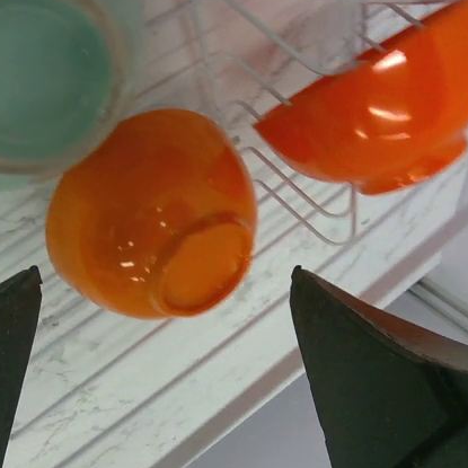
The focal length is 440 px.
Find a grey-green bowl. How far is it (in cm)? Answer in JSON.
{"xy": [19, 61], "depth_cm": 10.8}
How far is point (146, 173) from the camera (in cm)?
19.3
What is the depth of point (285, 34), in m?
0.261
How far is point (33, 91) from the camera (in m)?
0.113
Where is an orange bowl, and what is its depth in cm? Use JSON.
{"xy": [149, 212], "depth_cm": 18.8}
